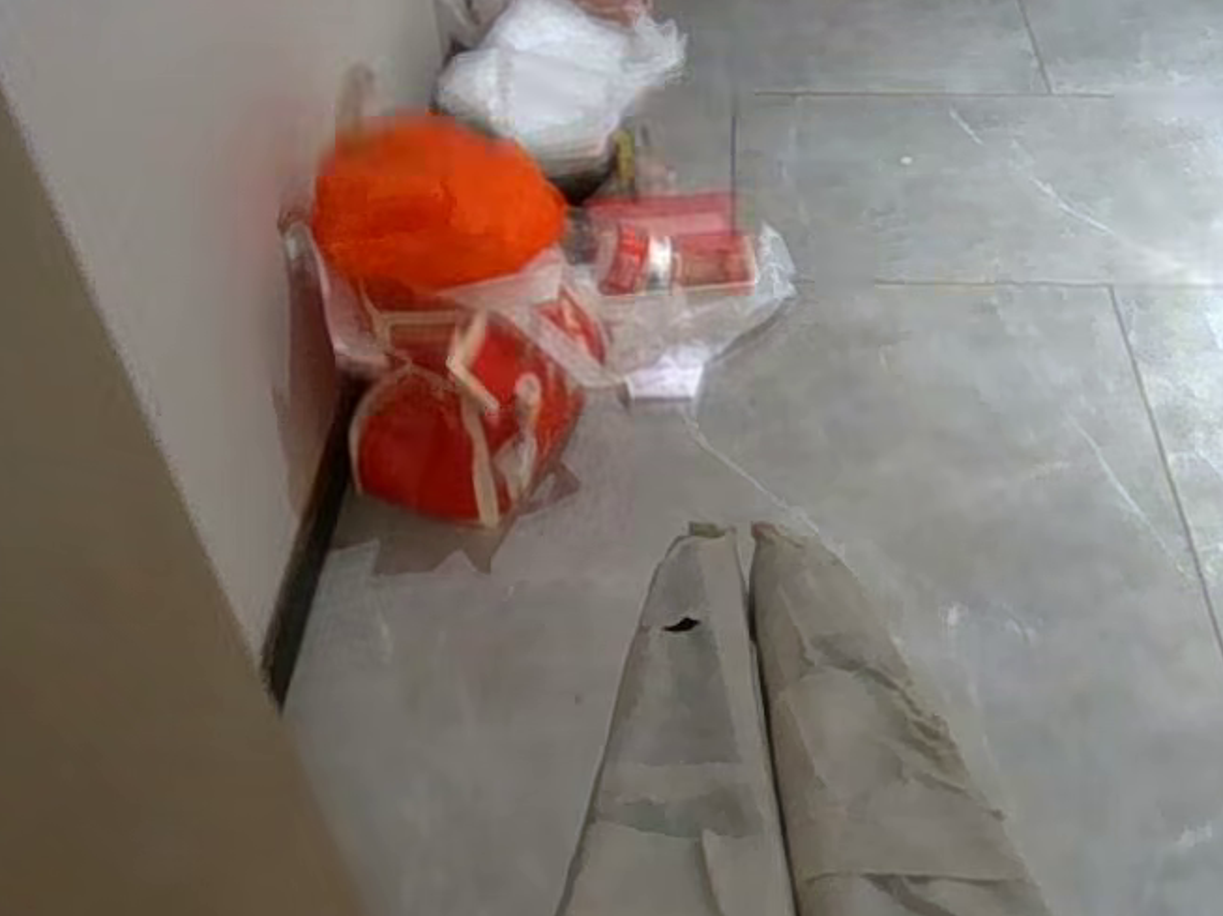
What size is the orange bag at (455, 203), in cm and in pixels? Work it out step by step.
True span ≈ 18.8 cm
Edges: (315, 203), (562, 203)
Span in the image = 562 − 315 = 247 px
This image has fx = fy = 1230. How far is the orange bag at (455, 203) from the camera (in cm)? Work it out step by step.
Depth = focal length × true span ÷ span in the image = 1230 × 18.8 ÷ 247 = 93.6 cm
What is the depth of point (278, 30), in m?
0.95
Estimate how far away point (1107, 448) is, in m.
1.13
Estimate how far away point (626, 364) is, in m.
1.20
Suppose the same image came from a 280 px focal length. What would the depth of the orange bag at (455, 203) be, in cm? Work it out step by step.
Depth = focal length × true span ÷ span in the image = 280 × 18.8 ÷ 247 = 21.3 cm
